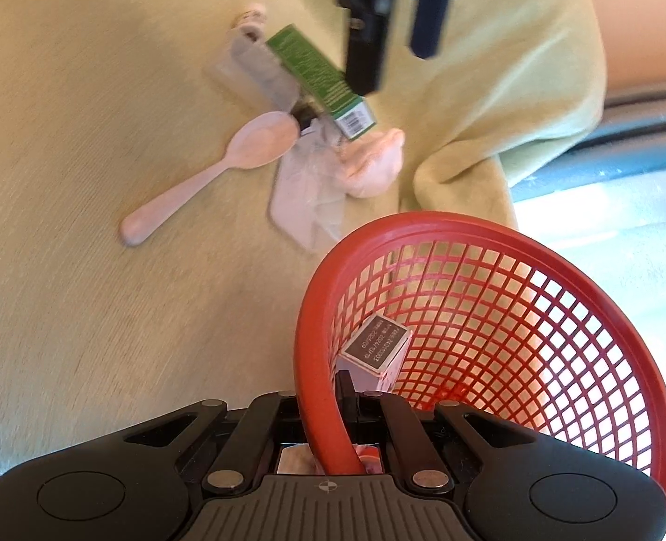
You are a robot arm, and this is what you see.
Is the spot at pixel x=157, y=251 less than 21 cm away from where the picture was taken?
Yes

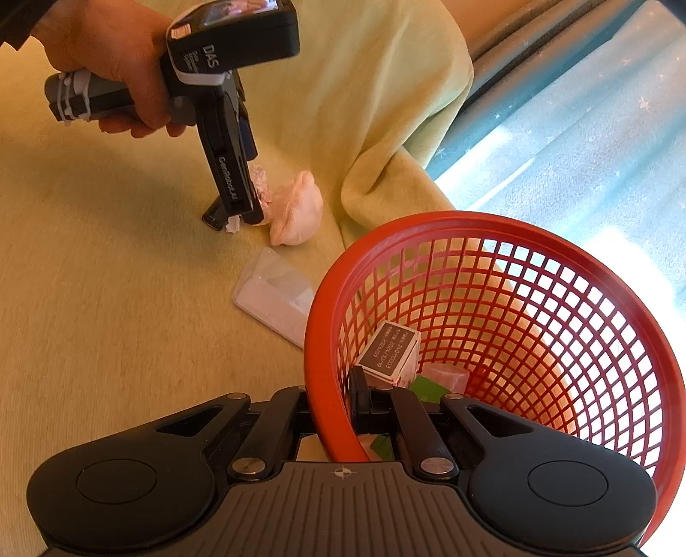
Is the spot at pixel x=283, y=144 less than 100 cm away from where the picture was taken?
Yes

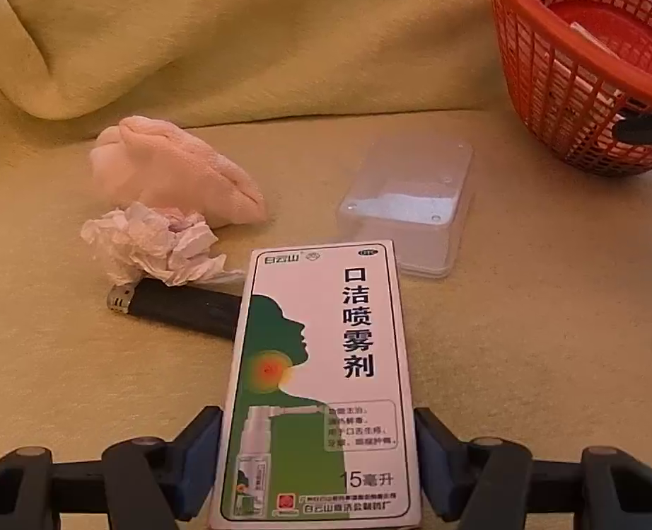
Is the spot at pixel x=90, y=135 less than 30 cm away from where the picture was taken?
No

